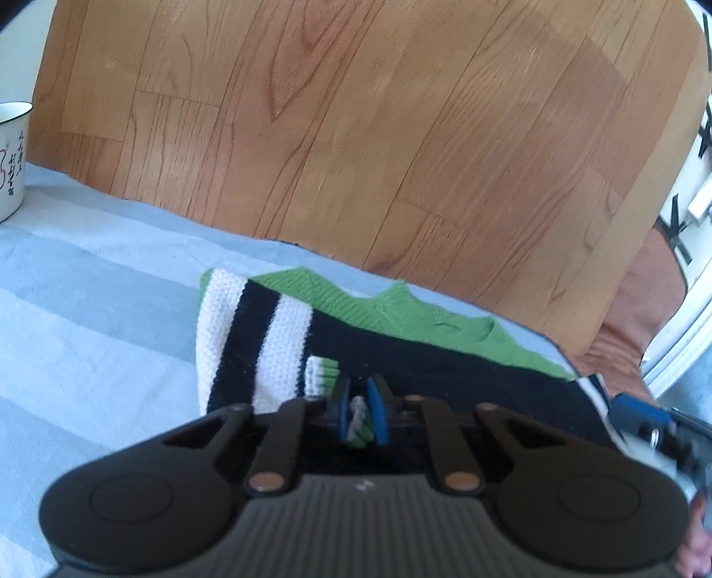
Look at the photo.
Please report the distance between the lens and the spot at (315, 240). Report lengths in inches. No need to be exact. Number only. 12
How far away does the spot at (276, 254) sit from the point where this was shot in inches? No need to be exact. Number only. 11
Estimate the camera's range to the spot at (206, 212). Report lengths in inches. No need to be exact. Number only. 11
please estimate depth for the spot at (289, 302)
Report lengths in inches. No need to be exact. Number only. 8
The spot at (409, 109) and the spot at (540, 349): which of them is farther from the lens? spot at (540, 349)
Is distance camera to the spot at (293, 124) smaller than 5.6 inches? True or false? False
